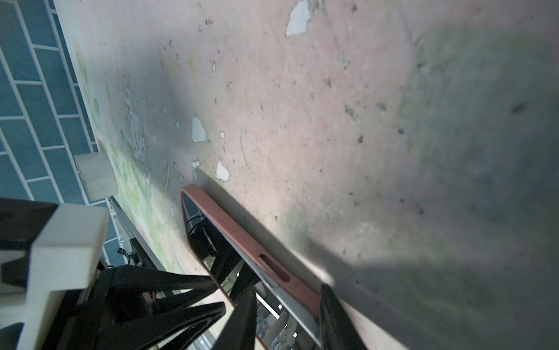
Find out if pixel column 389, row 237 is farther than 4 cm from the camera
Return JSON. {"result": true}
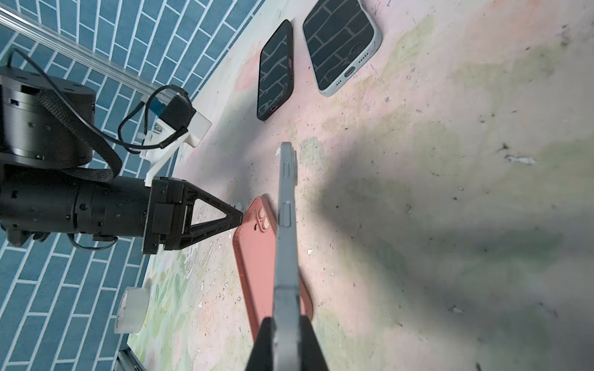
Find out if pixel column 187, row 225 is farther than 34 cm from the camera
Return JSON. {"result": false}
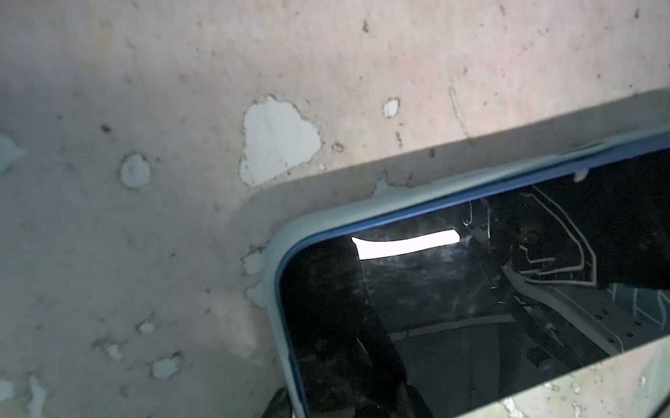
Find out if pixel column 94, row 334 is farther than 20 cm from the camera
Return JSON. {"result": false}
